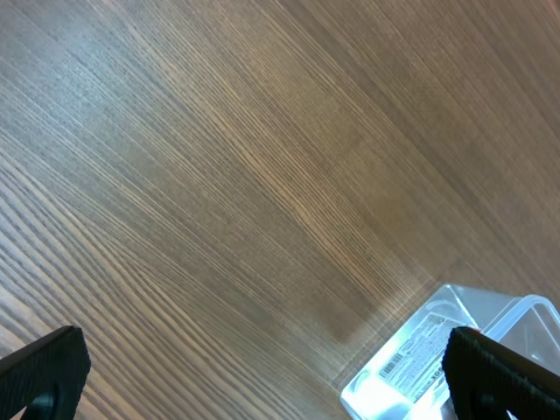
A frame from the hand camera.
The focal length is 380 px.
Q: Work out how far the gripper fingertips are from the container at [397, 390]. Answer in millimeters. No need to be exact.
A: Around 258 millimeters
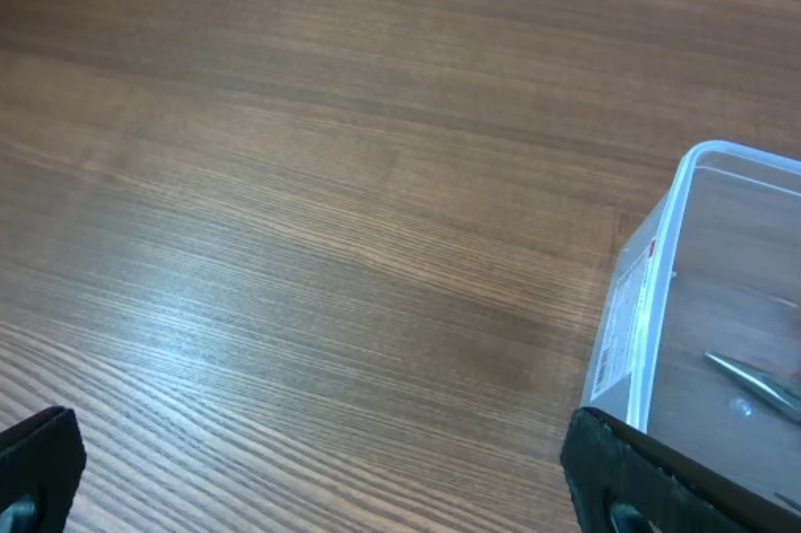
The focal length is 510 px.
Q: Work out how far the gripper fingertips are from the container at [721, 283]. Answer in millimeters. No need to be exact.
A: Around 352 millimeters
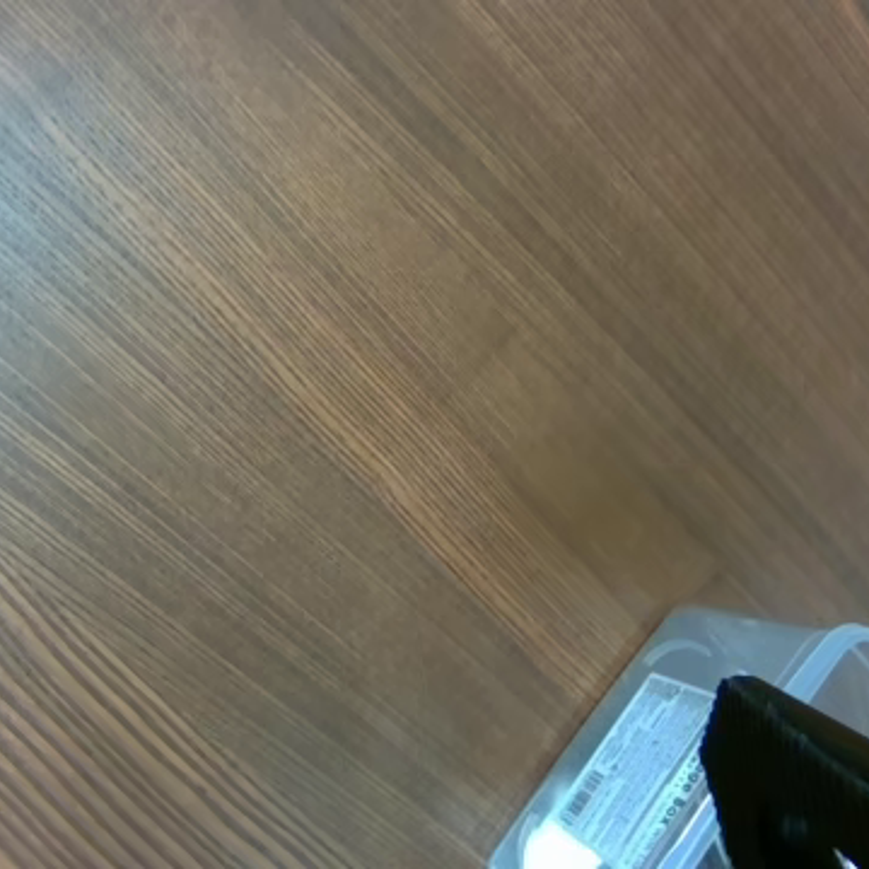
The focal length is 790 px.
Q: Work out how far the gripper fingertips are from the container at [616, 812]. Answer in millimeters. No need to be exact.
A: Around 268 millimeters
